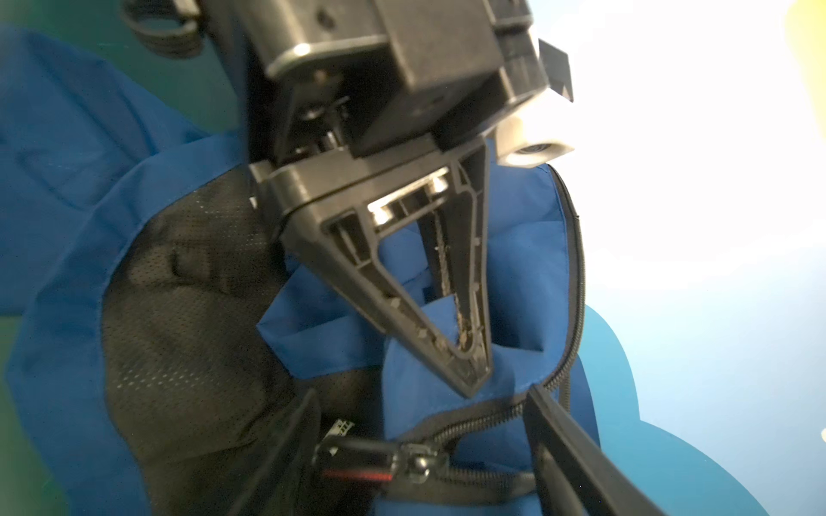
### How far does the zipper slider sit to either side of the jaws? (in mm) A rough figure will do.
It comes to 14 millimetres left.

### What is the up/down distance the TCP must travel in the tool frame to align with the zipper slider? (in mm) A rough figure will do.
10 millimetres down in the wrist view.

